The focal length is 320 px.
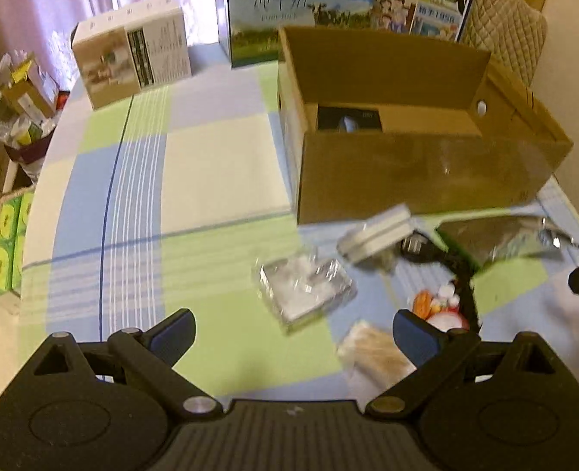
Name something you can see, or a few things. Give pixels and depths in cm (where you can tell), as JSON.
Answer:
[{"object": "white-and-brown carton", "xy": [130, 68], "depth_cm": 41.6}, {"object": "clear plastic packet", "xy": [303, 290]}, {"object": "checked tablecloth", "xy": [200, 175], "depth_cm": 37.2}]

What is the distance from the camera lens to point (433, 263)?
0.32m

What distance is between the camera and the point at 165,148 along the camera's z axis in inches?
15.59

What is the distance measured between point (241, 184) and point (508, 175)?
0.31 m

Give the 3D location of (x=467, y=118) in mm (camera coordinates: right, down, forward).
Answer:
(303, -199, 462)

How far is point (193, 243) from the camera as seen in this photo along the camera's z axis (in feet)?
1.06

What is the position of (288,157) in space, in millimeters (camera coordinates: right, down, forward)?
(-1, -88, 357)

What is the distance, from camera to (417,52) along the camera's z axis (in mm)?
376

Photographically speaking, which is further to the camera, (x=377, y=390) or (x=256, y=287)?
(x=256, y=287)

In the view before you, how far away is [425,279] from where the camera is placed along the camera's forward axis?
1.013 feet

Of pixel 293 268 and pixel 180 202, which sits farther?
pixel 180 202

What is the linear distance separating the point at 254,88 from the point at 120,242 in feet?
1.02

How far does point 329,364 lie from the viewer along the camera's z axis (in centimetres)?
26.3

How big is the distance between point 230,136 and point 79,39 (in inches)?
11.74

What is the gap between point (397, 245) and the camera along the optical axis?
32.8cm

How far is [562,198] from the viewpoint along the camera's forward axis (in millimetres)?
382

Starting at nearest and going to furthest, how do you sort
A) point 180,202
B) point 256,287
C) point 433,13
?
point 256,287
point 180,202
point 433,13

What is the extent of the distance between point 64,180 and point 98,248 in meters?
0.14
